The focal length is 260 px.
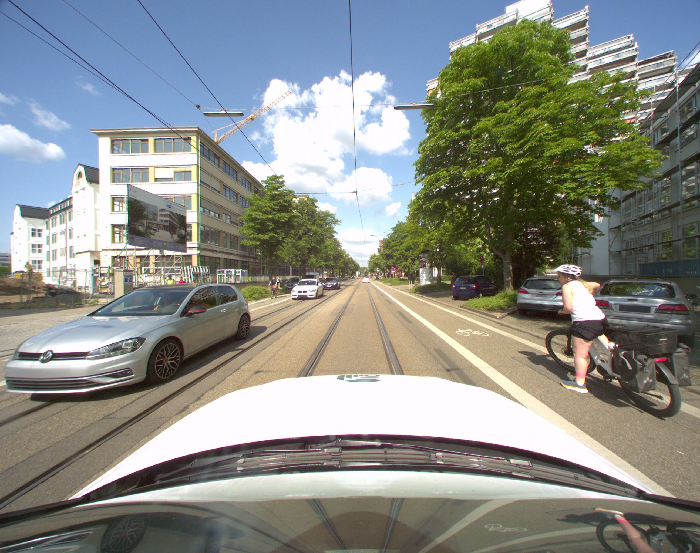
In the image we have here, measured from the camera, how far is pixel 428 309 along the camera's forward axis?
1197cm

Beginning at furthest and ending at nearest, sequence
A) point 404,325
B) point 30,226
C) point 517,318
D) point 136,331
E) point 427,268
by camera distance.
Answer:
1. point 30,226
2. point 427,268
3. point 517,318
4. point 404,325
5. point 136,331

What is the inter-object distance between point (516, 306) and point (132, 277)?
61.7 feet

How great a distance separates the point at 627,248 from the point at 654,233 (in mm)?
4312

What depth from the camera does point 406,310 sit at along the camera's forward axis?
11513 mm

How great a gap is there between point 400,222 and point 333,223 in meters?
14.3

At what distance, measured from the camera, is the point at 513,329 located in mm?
7674

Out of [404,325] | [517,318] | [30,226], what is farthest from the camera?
[30,226]

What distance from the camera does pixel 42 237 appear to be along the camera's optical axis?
6733 cm

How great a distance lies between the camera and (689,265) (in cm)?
1245

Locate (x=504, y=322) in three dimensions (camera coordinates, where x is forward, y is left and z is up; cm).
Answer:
(838, -478, -151)

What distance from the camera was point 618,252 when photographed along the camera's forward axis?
22503mm

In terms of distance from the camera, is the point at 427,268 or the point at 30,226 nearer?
the point at 427,268

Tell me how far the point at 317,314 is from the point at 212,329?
560 cm

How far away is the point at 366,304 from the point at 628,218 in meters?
24.3

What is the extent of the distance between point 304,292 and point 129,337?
46.6 feet

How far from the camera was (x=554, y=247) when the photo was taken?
1726 cm

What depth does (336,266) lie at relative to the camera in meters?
80.0

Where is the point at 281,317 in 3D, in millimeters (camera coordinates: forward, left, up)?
(9955, 2775, -1611)

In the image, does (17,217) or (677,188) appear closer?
(677,188)

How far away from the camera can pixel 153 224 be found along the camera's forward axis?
16874 mm

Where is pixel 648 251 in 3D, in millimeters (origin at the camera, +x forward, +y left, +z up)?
(18921, -21220, 1651)
